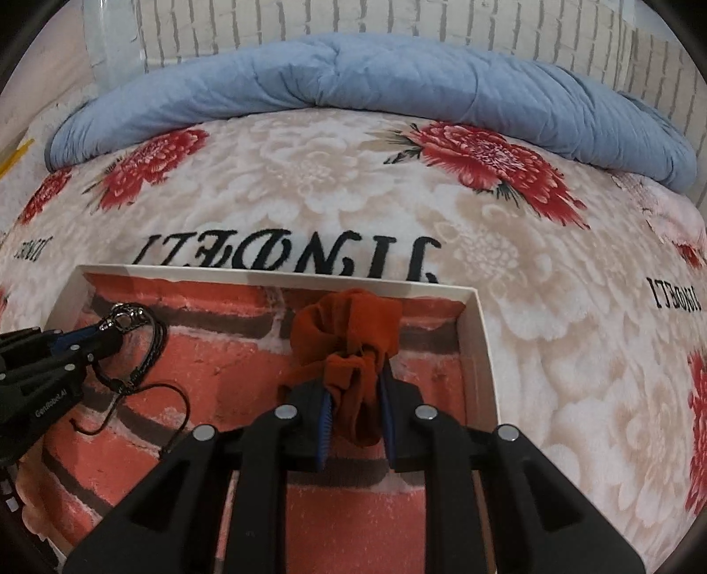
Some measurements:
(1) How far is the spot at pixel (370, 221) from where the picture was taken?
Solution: 0.223 m
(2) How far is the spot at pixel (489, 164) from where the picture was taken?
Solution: 0.303 m
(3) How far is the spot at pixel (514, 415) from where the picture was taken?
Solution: 0.132 m
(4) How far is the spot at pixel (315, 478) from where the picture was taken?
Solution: 0.113 m
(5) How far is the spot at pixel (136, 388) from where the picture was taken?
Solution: 0.129 m
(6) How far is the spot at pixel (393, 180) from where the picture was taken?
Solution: 0.261 m
